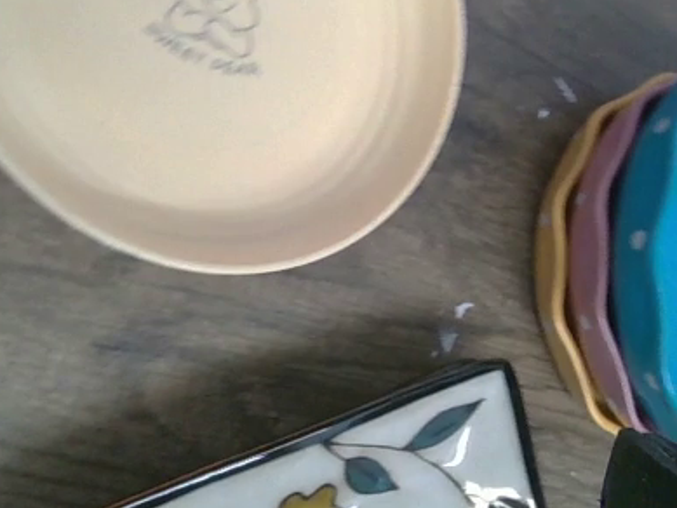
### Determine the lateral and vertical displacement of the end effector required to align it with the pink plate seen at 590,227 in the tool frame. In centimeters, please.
right by 13 cm / down by 5 cm

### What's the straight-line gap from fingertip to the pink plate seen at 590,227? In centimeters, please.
~23 cm

